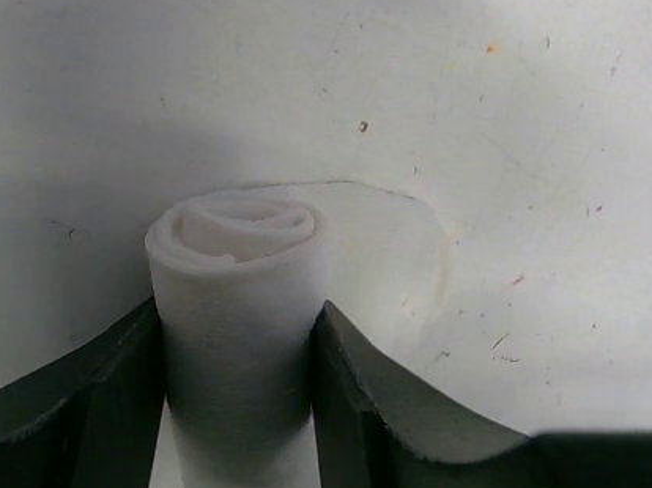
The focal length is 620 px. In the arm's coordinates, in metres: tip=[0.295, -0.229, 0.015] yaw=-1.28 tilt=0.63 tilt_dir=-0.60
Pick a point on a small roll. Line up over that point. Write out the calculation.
Small roll: pixel (241, 260)
Going straight down, the gripper lands at: (234, 310)
Gap right in the picture ≈ -0.004 m
Gap up in the picture ≈ 0.022 m
Picture right, in the arm's axes = (cos(yaw), sin(yaw)) = (cos(-1.28), sin(-1.28)) = (0.287, -0.958)
Picture up, in the arm's axes = (-sin(yaw), cos(yaw)) = (0.958, 0.287)
Move = gap right × picture right + gap up × picture up = -0.004 × (0.287, -0.958) + 0.022 × (0.958, 0.287) = (0.020, 0.010) m
Target = tip + move = (0.295, -0.229) + (0.020, 0.010) = (0.315, -0.219) m
Length of the move = √(0.020² + 0.010²) = 0.022 m
Lined up already (within 0.02 m)? 0.022 ≥ 0.02, so no
